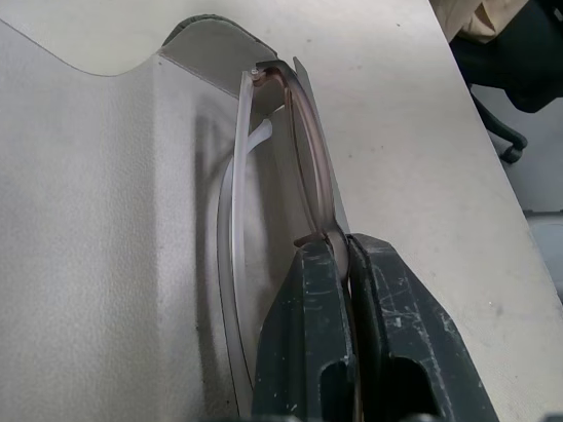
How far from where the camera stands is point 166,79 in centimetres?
15.5

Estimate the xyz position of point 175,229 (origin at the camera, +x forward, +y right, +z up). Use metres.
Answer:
(0.126, -0.032, -0.006)

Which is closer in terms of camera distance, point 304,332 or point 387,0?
point 304,332

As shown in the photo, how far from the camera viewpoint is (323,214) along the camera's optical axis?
0.323 ft

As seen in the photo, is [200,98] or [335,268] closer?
[335,268]

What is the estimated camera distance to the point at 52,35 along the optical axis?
0.162m

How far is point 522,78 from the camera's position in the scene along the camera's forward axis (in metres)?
0.822

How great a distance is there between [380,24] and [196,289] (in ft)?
0.631

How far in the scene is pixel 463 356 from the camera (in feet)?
0.200

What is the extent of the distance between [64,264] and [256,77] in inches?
3.19

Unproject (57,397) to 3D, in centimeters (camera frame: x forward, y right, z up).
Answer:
(10.4, -5.6, -4.7)

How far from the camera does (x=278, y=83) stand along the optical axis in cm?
13.1

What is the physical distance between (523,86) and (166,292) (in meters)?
0.956

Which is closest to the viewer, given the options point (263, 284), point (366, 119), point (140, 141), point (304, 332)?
point (304, 332)

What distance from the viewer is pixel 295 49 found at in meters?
0.199

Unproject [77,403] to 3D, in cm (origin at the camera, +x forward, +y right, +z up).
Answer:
(10.3, -5.1, -4.8)

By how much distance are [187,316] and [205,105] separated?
73mm

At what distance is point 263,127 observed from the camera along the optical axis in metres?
0.137

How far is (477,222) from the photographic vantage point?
17.0 cm

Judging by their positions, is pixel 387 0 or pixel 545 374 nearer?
pixel 545 374

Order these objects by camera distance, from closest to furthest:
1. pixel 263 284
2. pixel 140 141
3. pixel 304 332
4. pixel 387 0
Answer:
1. pixel 304 332
2. pixel 263 284
3. pixel 140 141
4. pixel 387 0

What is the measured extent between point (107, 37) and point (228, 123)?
0.073 meters

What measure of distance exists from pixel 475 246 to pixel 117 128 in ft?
0.477
